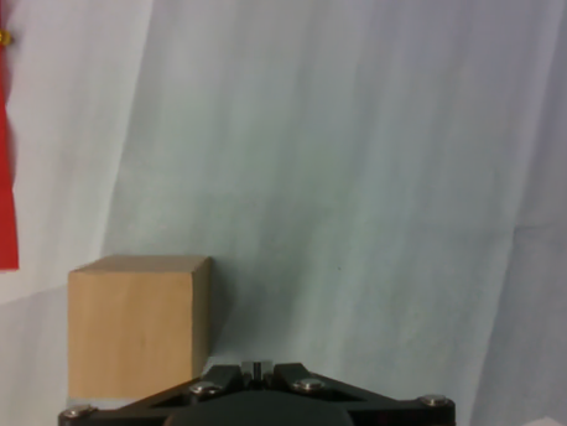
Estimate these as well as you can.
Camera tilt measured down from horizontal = 87°
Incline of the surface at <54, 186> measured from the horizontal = 0°
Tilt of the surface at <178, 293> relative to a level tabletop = 0°
